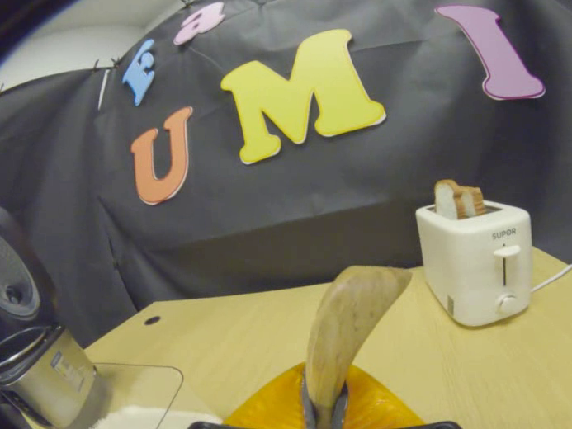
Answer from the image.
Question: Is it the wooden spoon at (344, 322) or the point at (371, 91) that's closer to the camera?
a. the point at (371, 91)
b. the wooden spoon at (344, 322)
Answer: b. the wooden spoon at (344, 322)

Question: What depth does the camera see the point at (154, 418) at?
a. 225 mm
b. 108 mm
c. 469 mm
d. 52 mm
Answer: a. 225 mm

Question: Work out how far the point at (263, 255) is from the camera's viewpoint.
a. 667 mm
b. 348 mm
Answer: a. 667 mm

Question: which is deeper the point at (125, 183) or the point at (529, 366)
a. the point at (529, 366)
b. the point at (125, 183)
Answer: b. the point at (125, 183)

